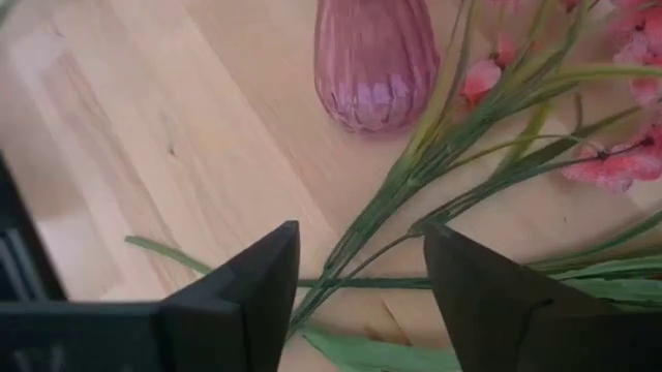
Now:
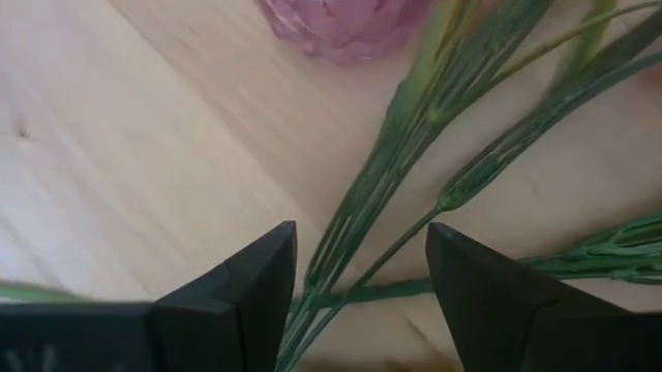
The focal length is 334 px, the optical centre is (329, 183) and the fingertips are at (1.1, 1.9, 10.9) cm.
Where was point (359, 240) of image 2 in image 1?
[359, 246]
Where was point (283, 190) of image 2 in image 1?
[318, 208]
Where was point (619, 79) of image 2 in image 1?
[533, 174]
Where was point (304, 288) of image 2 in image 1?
[323, 270]
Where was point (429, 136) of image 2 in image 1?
[409, 193]
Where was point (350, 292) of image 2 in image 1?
[346, 278]
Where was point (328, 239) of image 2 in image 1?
[342, 242]
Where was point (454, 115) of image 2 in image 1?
[425, 183]
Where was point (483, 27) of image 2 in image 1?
[450, 134]
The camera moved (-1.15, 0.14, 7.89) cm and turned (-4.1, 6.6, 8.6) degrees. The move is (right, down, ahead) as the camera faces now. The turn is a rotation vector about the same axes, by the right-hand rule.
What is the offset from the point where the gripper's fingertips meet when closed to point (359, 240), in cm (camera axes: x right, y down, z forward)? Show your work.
Same point in image 1: (359, 246)
Lens distortion: small
Without the rotation = (359, 246) rotated by (4.1, -6.6, -8.6) degrees = (328, 219)
Parallax in x = 328 - 359 = -31 px
Pixels from centre = 328 - 329 = -1 px
Depth = (focal length * move right - pixels from centre * move ahead) / parallax = (334 * (-1.15) - (-1) * 7.89) / (-31) = (-384.1 - (-7.89)) / (-31) = -376.21 / (-31) = 12.1 cm
Right of the camera = (x - centre x) * depth / focal length = (359 - 329) * 12.1 / 334 = 1.1 cm
Down from the camera = (y - centre y) * depth / focal length = (240 - 183) * 12.1 / 334 = 2.1 cm
Offset = (right, down, depth) - fingertips = (1.1, 2.1, 12.1) - (1.1, 1.9, 10.9) = (0.0, 0.2, 1.2) cm
Between the fingers? maybe
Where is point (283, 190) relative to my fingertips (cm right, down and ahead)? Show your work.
Same point in image 1: (318, 208)
Lens distortion: small
Without the rotation = (318, 208) rotated by (4.1, -6.6, -8.6) degrees = (281, 189)
Parallax in x = 281 - 283 = -2 px, too small to triangulate
Depth by eye ≈ 12.9 cm
Right of the camera = (x - centre x) * depth / focal length = (283 - 329) * 12.9 / 334 = -1.8 cm
Down from the camera = (y - centre y) * depth / focal length = (190 - 183) * 12.9 / 334 = 0.3 cm
Offset = (right, down, depth) - fingertips = (-1.8, 0.3, 12.9) - (1.1, 1.9, 10.9) = (-2.9, -1.6, 2.0) cm
Between the fingers? no
